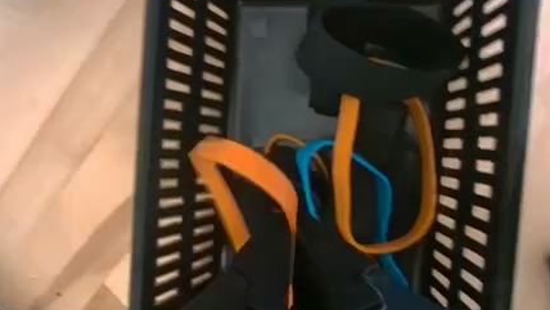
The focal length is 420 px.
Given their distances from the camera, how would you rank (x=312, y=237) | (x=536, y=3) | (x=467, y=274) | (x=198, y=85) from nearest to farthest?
(x=312, y=237), (x=536, y=3), (x=467, y=274), (x=198, y=85)

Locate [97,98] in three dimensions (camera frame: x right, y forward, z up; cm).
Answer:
(-8.7, 19.8, 2.8)

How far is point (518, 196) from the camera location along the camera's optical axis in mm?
114

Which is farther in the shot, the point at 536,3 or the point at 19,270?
the point at 19,270

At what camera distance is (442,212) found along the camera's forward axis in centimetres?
15.3

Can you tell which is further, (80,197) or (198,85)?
(80,197)

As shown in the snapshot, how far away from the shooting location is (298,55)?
0.485 feet

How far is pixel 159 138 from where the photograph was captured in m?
0.140

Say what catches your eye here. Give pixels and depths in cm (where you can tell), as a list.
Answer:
- orange rubber band (242, 187)
- black basket (341, 117): 14.8 cm

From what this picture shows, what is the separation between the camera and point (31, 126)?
0.675 feet

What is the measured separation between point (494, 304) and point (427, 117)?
0.073 meters

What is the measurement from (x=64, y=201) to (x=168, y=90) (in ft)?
0.336

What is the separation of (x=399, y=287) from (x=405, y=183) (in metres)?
0.103

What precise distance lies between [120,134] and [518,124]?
16.1cm

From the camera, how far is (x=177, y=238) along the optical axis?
15.5 cm

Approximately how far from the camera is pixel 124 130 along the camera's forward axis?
0.195 meters

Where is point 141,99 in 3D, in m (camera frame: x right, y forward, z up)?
(-0.044, 0.134, 0.018)

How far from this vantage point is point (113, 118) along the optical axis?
19.6 centimetres
